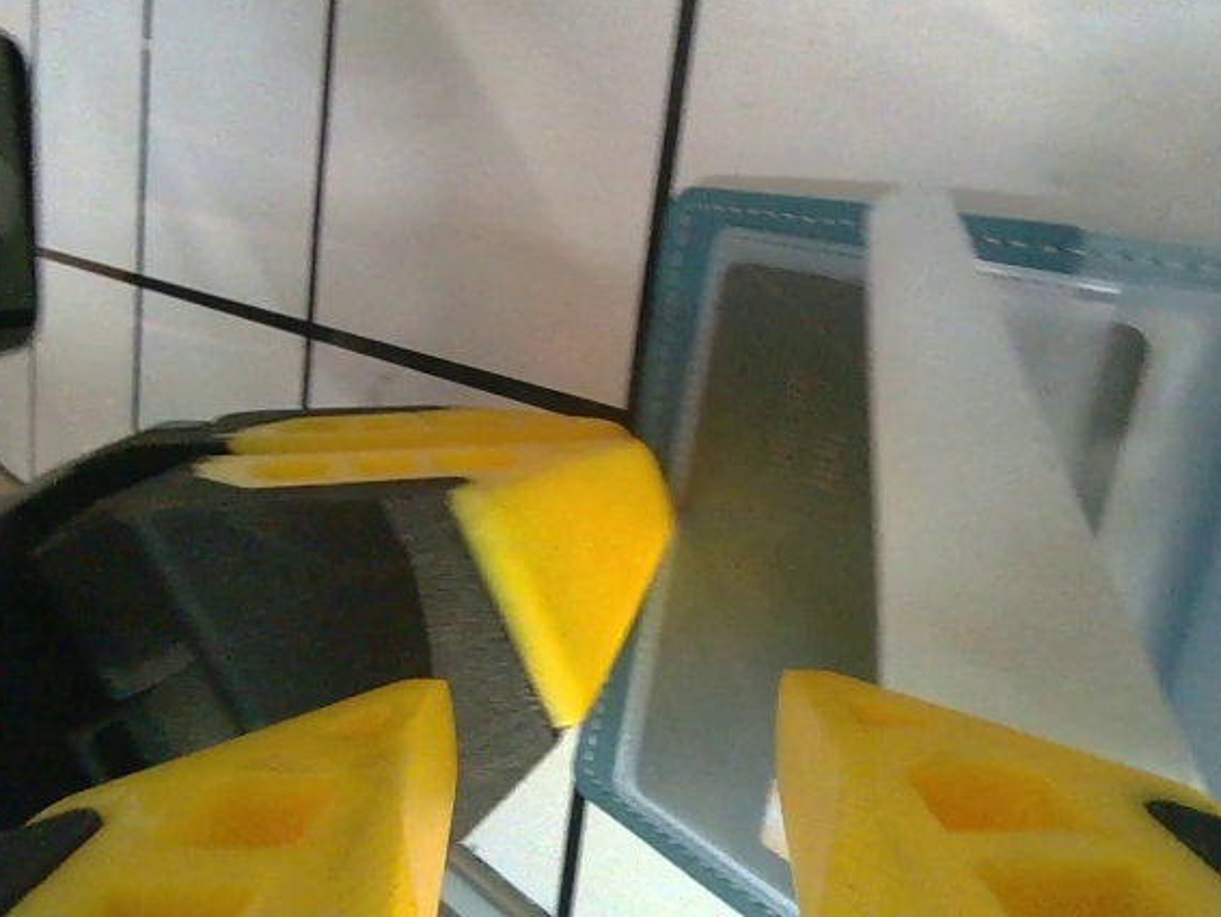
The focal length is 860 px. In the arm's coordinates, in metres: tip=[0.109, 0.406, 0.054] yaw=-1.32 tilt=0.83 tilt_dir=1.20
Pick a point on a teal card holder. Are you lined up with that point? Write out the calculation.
Teal card holder: at (788, 443)
Going straight down, the gripper lands at: (798, 637)
Offset right in the picture ≈ -0.001 m
Offset up in the picture ≈ 0.028 m
Picture right, in the arm's axes = (cos(yaw), sin(yaw)) = (cos(-1.32), sin(-1.32)) = (0.248, -0.969)
Picture up, in the arm's axes = (-sin(yaw), cos(yaw)) = (0.969, 0.248)
Move = offset right * picture right + offset up * picture up = -0.001 * (0.248, -0.969) + 0.028 * (0.969, 0.248) = (0.027, 0.008) m
New position = tip + move = (0.109, 0.406) + (0.027, 0.008) = (0.136, 0.414) m
Length of the move = sqrt(0.027^2 + 0.008^2) = 0.028 m
Lined up (within 0.02 m)? 0.028 >= 0.02, so no
